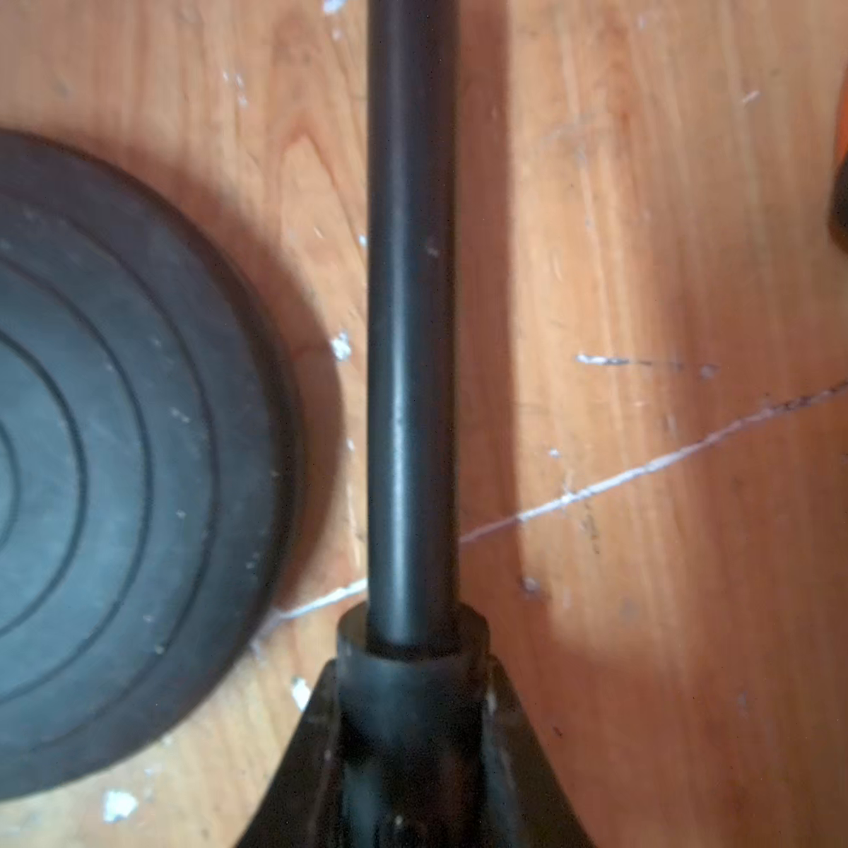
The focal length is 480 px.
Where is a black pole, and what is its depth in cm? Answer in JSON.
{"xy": [415, 27], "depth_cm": 7.8}
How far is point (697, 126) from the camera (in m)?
0.102
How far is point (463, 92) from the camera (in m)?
0.099
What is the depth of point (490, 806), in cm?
6.6
